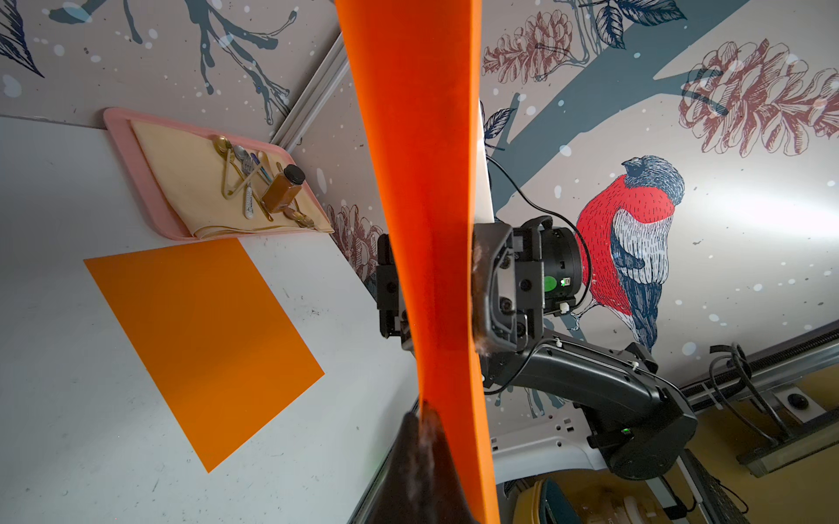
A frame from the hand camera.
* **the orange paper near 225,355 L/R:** left
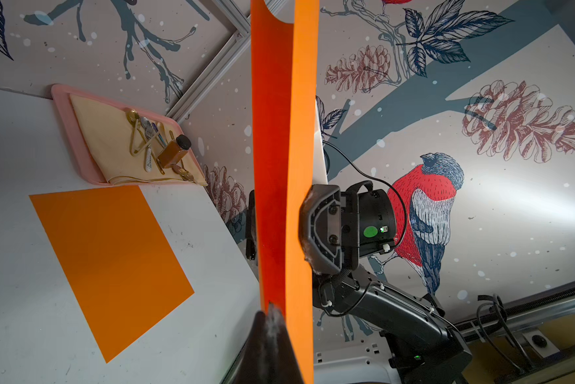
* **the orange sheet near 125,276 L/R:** left
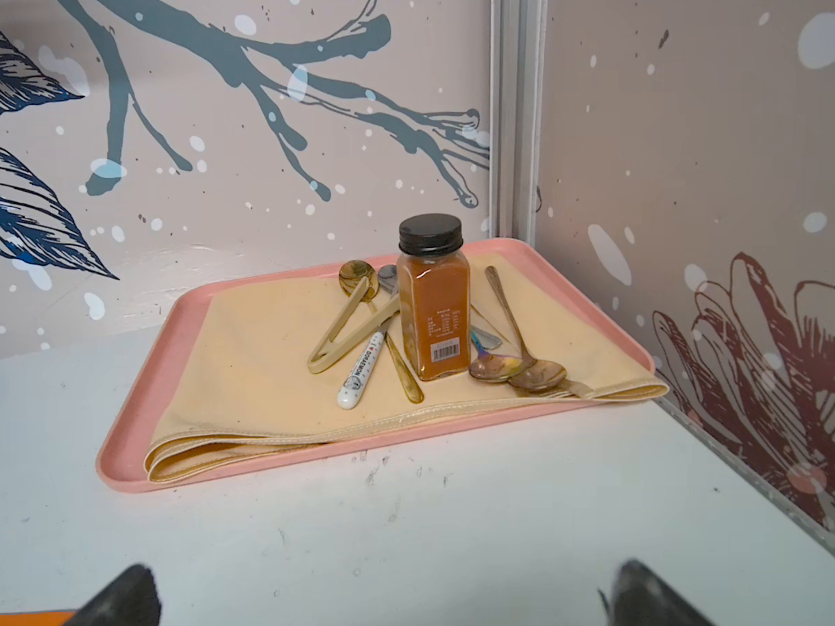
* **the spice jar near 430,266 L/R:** right
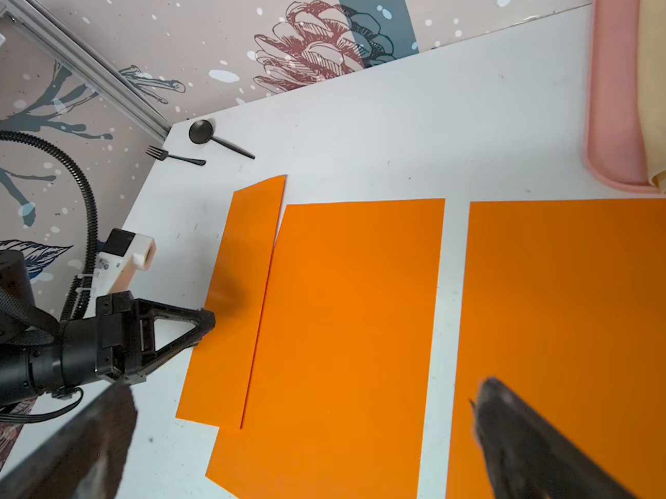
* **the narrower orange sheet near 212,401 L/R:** left
